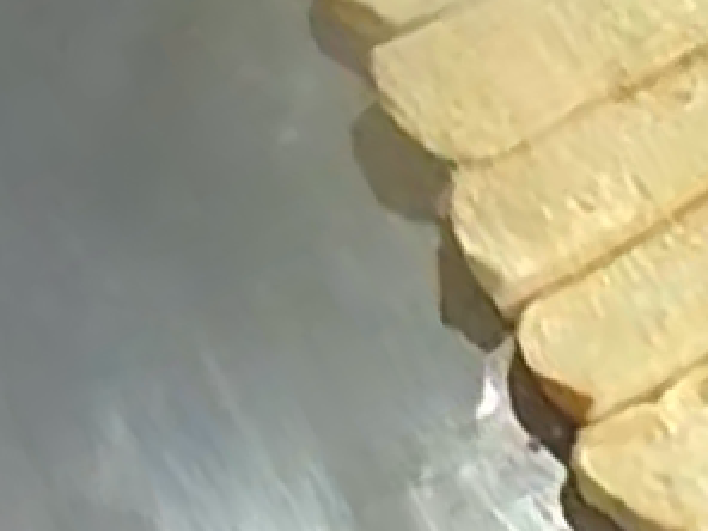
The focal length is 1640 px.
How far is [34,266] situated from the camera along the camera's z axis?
0.48 metres

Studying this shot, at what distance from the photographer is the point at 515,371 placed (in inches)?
17.48

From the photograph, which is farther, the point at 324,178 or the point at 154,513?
the point at 324,178

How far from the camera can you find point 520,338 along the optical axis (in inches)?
17.27

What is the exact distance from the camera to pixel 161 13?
511mm

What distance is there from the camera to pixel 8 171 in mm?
492

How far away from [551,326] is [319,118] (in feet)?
0.34

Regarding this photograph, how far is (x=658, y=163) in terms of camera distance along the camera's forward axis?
45.8 centimetres

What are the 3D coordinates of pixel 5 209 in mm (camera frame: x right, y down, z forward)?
(-102, -17, 487)

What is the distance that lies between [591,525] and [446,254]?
0.09 metres

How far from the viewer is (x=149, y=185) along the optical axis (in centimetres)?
48.5

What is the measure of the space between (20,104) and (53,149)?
1.9cm

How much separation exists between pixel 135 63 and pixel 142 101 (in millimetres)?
14

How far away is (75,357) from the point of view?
45.7 cm

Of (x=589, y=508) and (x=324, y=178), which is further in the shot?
(x=324, y=178)

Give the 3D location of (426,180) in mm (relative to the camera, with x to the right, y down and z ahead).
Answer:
(21, -25, 479)

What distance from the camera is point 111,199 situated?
0.49 metres

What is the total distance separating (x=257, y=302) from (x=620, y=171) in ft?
0.36

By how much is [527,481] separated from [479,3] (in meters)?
0.14

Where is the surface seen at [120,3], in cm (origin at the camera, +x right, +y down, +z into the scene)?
(-7.2, -8.2, 51.3)
